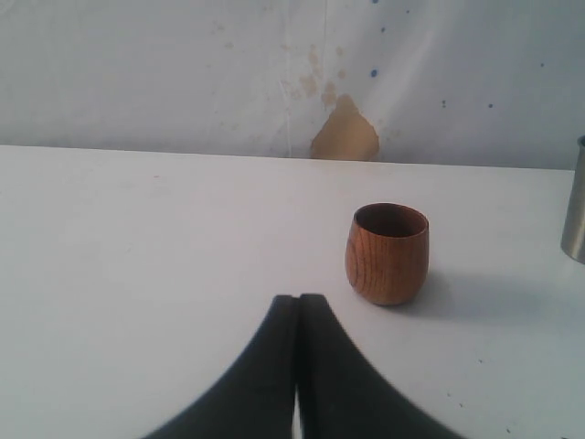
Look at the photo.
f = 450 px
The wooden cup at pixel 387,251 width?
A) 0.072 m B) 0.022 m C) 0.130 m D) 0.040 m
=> A) 0.072 m
